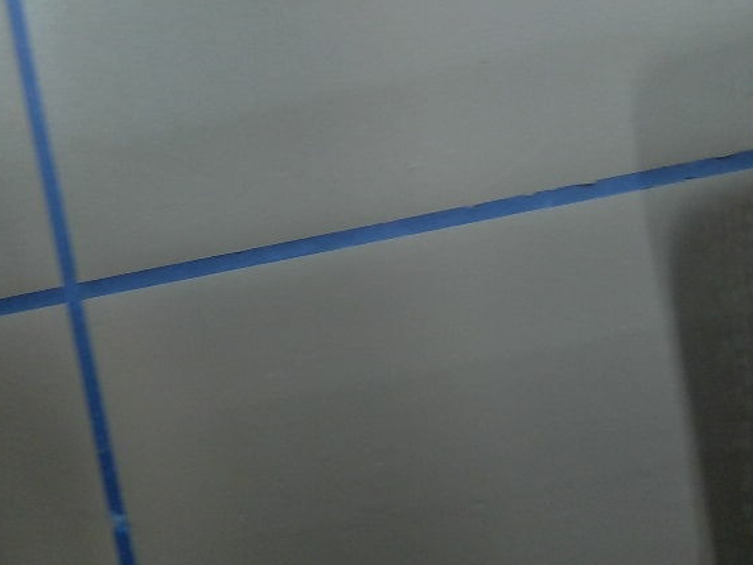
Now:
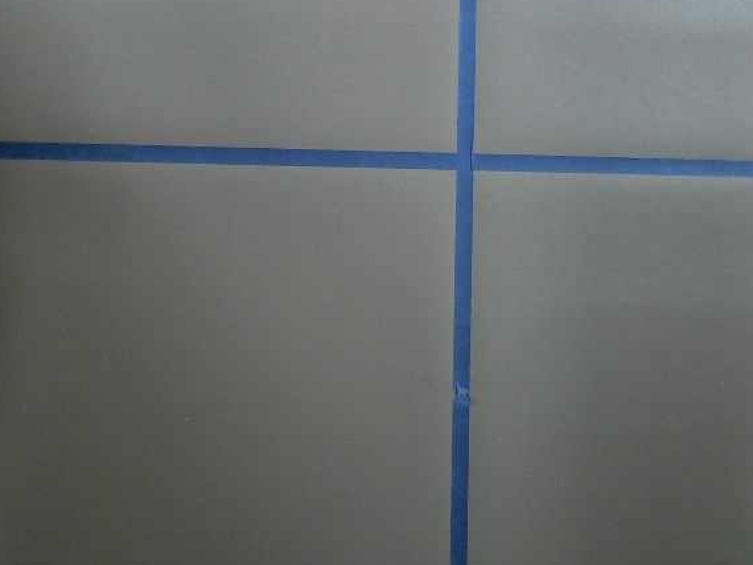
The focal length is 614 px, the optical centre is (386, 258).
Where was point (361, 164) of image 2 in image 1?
out of view
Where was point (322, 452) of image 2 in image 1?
out of view
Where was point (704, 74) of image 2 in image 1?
[292, 149]
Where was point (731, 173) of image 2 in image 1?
[341, 244]
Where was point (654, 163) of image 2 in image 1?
[259, 252]
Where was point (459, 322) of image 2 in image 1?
[100, 452]
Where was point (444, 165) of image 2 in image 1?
[51, 301]
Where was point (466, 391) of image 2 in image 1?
[123, 517]
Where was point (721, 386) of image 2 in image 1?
[379, 465]
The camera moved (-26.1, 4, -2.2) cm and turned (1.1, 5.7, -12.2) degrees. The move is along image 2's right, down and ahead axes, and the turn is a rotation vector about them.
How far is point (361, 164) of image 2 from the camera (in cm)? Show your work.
Same point in image 1: out of view, so can't triangulate
Estimated depth ≈ 35.1 cm
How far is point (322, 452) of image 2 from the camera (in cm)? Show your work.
Same point in image 1: out of view, so can't triangulate
Estimated depth ≈ 35.0 cm
